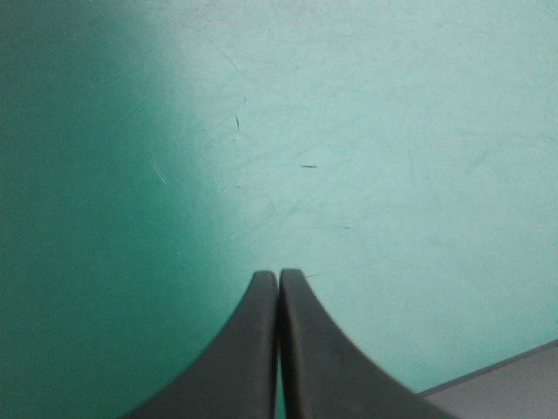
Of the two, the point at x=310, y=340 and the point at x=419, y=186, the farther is the point at x=419, y=186.
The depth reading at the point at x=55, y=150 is 24.1 centimetres.
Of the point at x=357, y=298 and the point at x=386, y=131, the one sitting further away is the point at x=386, y=131.
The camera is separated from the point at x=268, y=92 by 25.8 centimetres.
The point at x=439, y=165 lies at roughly 24.4 centimetres from the camera.
